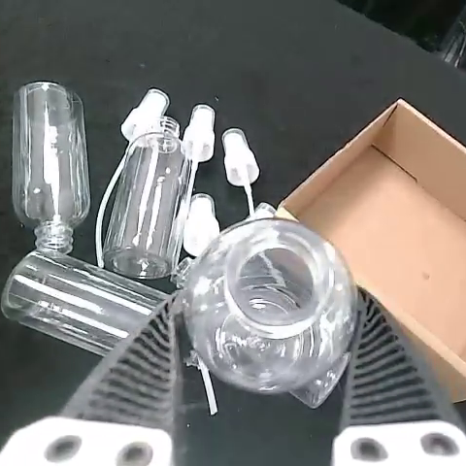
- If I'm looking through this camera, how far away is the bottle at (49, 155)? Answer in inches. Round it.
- ~10 in.
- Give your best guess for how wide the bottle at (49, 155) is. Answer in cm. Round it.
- ~4 cm.
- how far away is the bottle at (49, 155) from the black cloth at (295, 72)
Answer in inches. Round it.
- ~8 in.
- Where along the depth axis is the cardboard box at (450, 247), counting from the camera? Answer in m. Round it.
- ~0.34 m.
